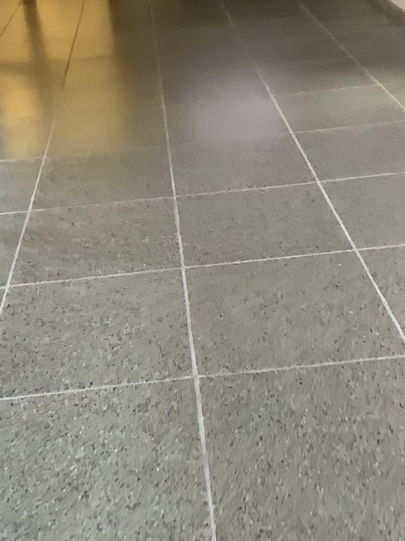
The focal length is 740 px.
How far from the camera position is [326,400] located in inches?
87.3

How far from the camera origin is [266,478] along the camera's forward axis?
1981 millimetres

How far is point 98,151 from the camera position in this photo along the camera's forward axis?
13.4 feet

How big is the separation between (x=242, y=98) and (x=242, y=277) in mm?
2121

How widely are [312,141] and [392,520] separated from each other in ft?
8.22

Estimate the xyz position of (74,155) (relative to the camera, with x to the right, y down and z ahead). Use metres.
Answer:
(-0.71, -0.64, 4.07)

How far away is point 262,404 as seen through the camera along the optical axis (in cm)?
222

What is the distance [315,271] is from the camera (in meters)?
2.84

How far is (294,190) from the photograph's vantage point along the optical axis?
11.4 feet

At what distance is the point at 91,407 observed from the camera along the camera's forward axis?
7.43 ft

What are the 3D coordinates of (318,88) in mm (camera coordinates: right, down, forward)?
(745, -1161, 4705)

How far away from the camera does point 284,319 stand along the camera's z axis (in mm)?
2580

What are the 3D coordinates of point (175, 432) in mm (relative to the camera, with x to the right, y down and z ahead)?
(-77, 459, 2149)

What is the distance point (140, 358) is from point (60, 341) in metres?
0.32

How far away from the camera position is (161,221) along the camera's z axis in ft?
10.8

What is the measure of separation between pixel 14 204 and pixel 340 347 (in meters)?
1.87
